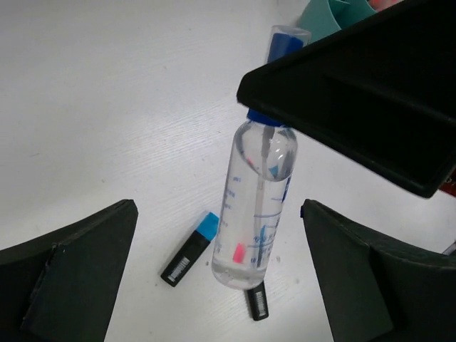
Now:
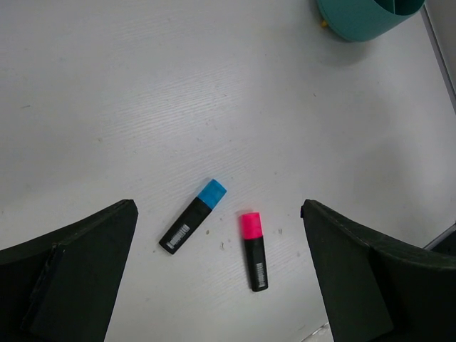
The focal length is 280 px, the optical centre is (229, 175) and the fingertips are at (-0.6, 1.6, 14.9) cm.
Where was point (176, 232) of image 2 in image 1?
[176, 265]
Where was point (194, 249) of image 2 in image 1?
[195, 281]
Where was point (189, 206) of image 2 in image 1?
[188, 239]
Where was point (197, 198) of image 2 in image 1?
[196, 231]
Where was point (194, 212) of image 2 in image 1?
[193, 245]
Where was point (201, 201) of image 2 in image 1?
[200, 234]
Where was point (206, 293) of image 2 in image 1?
[207, 324]
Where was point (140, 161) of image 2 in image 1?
[141, 198]
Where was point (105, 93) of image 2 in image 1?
[107, 137]
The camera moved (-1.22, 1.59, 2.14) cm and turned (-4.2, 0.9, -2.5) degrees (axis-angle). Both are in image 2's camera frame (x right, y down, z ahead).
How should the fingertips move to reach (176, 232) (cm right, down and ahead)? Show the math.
Same point in image 1: (176, 265)
Lens distortion: small
With the camera's turn undone = (176, 265) rotated by (4.2, -0.9, 2.5) degrees = (169, 241)
Disparity in y = 241 - 232 = 9 px, too small to triangulate
Depth: about 33.8 cm
Right of the camera: about -6.5 cm
Down from the camera: about 7.0 cm
Offset = (right, down, depth) - fingertips = (-6.5, 7.0, 33.8) - (-0.6, 1.6, 14.9) = (-5.9, 5.4, 18.9) cm
Would closing now pinch that exact spot? no
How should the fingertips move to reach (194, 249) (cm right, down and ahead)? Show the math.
Same point in image 1: (195, 281)
Lens distortion: small
With the camera's turn undone = (195, 281) rotated by (4.2, -0.9, 2.5) degrees = (187, 257)
Disparity in y = 257 - 249 = 8 px, too small to triangulate
Depth: about 35.6 cm
Right of the camera = (x - centre x) * depth / focal length = (194 - 229) * 35.6 / 280 = -4.5 cm
Down from the camera = (y - centre y) * depth / focal length = (249 - 175) * 35.6 / 280 = 9.4 cm
Offset = (right, down, depth) - fingertips = (-4.5, 9.4, 35.6) - (-0.6, 1.6, 14.9) = (-3.9, 7.8, 20.7) cm
Would closing now pinch that exact spot? no
